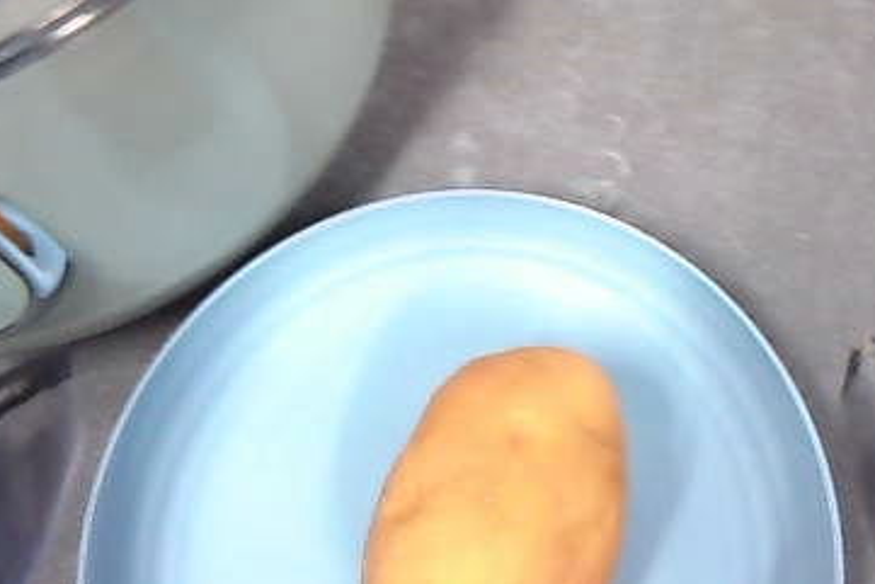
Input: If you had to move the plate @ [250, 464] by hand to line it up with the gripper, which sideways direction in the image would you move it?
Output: Right
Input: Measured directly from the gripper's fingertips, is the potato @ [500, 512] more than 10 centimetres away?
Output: Yes
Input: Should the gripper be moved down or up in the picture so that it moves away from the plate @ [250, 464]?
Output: Up
